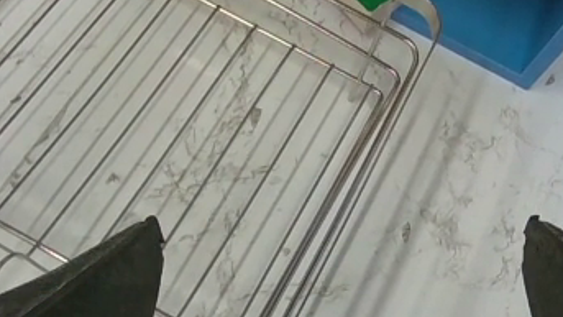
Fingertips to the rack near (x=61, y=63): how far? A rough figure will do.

35 centimetres

